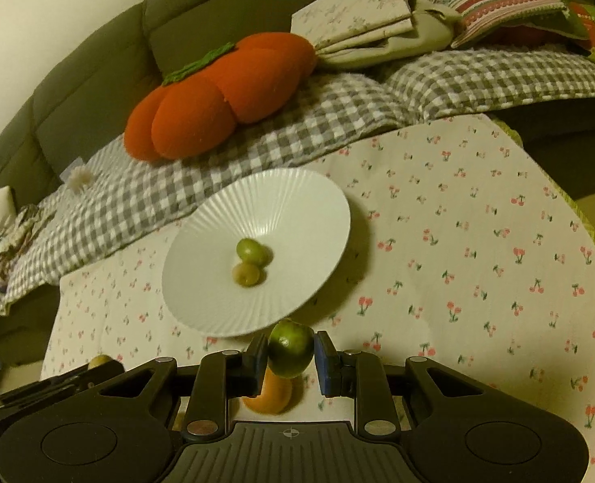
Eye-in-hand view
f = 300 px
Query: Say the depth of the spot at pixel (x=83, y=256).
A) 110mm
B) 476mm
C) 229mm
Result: B) 476mm
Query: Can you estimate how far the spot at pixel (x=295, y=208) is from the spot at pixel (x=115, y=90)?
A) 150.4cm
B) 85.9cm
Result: B) 85.9cm
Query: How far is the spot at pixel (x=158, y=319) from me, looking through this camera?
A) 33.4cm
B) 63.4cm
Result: A) 33.4cm
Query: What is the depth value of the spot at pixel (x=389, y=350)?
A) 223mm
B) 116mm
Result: A) 223mm
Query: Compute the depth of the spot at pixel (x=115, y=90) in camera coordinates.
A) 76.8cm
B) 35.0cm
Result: A) 76.8cm
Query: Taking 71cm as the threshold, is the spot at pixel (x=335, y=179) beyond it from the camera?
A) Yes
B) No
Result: B) No
